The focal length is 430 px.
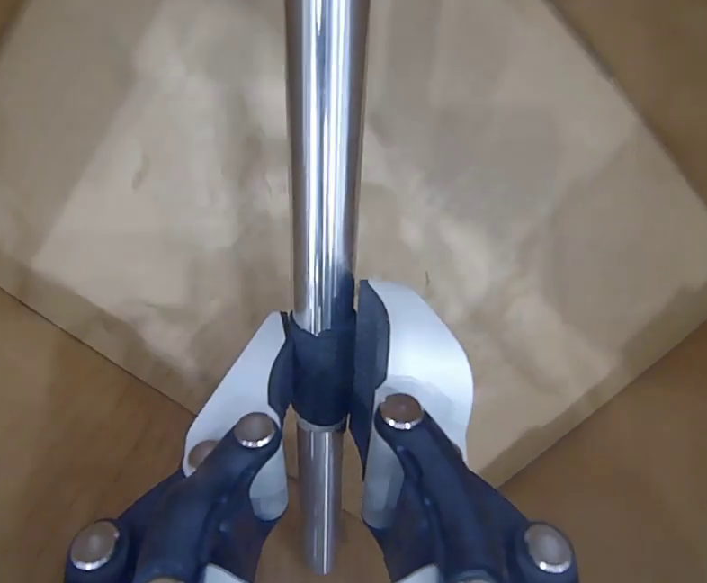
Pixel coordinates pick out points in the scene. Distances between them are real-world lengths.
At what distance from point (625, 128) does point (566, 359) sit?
0.107m

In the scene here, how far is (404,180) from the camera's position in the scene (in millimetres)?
176

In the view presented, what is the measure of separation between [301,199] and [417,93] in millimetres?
92

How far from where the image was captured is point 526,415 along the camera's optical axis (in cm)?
22.3

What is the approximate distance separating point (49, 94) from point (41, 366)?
10.7 centimetres

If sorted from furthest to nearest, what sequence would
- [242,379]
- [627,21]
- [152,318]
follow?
[152,318] > [627,21] > [242,379]

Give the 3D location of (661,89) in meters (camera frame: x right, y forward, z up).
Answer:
(0.111, 0.155, 0.072)

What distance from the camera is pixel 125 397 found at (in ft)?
0.624

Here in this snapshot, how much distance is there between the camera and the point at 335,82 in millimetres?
85

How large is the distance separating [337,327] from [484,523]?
0.188 feet

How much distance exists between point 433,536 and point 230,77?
0.517 ft

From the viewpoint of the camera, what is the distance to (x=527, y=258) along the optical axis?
19.2 cm

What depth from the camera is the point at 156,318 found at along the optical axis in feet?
0.627

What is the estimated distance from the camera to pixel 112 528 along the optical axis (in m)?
0.072

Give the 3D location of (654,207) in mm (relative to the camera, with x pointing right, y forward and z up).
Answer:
(130, 189, 35)

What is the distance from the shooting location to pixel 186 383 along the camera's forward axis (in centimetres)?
20.3

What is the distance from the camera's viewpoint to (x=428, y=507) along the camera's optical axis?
76 mm

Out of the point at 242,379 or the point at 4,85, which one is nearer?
the point at 242,379

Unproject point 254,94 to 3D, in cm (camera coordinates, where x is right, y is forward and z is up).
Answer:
(-3.8, 16.1, 7.2)

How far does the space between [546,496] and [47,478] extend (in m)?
0.219

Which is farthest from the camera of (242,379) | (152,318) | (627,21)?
(152,318)

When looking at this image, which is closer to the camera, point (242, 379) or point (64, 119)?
point (242, 379)
